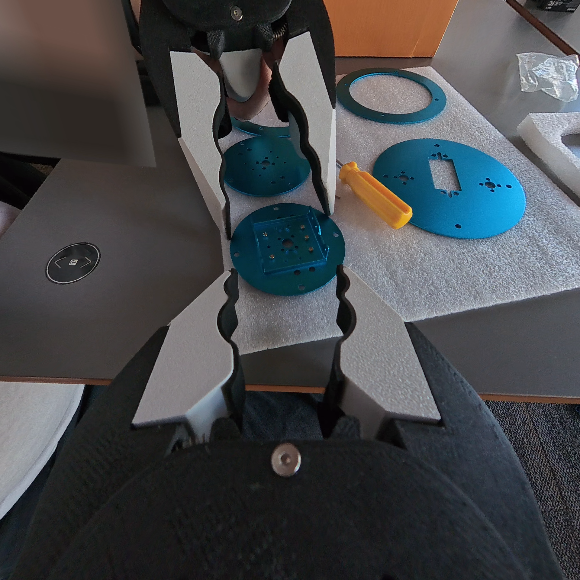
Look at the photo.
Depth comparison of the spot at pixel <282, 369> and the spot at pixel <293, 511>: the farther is the spot at pixel <282, 369>.
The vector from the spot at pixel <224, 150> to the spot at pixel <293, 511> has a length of 25.8cm.
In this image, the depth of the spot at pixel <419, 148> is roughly 22.5cm.
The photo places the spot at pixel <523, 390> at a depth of 13.2cm.
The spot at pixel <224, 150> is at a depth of 22.8cm.
